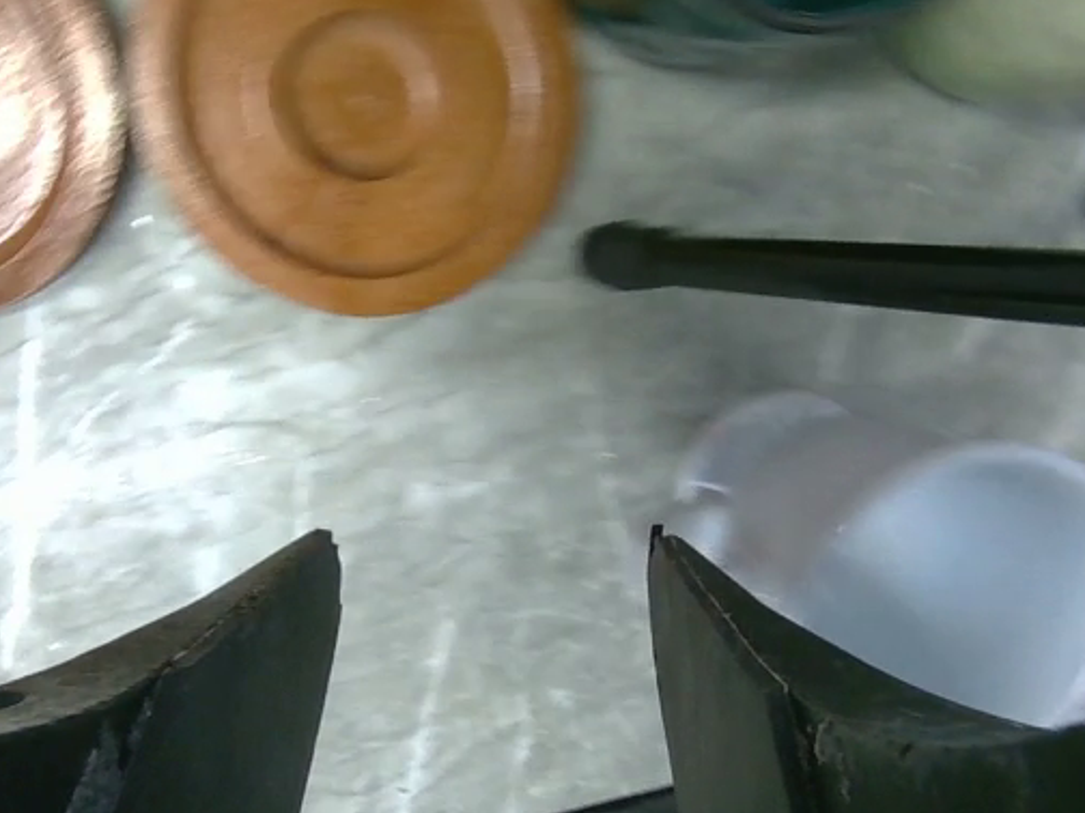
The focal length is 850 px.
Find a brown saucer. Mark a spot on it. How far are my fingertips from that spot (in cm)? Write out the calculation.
Where the fingertips would meet: at (491, 552), depth ≈ 14.9 cm
Brown saucer: at (356, 97), depth ≈ 21.2 cm
Forward = object depth - fingertip depth = 21.2 - 14.9 = 6.3 cm
Right of the fingertips ≈ -3.6 cm
Down from the fingertips ≈ -10.6 cm
Straight-line distance = √(forward² + right² + down²) = √(6.3² + (-3.6)² + (-10.6)²) = 12.8 cm
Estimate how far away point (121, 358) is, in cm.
22.9
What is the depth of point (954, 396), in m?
0.28
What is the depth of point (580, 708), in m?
0.29
